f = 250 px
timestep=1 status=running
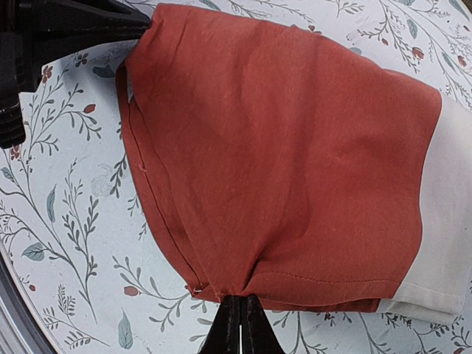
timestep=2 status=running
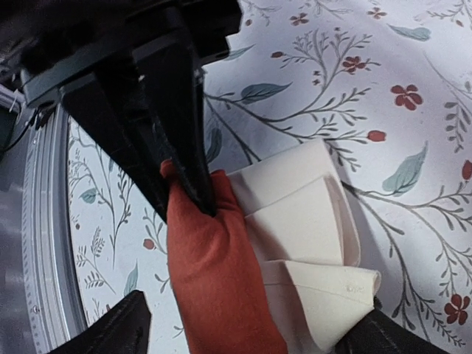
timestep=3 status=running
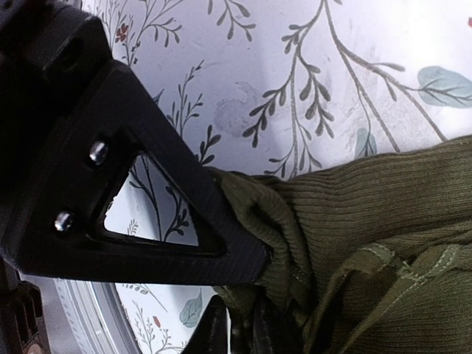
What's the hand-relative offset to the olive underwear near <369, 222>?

Right: 3.8 cm; up: 4.5 cm; back: 0.7 cm

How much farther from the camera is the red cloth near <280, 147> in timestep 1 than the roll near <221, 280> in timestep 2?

4.2 cm

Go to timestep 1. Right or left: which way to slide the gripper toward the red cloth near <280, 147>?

Right

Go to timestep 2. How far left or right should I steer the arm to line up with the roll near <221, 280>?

Left: 0.7 cm

